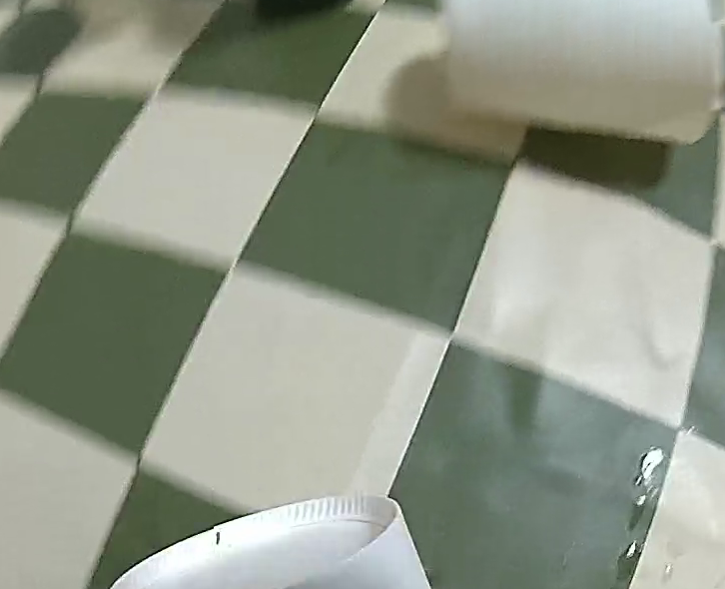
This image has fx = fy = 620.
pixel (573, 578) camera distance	6.6 inches
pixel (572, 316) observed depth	8.0 inches
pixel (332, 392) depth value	7.9 inches
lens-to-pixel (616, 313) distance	8.0 inches
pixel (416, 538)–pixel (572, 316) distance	3.6 inches
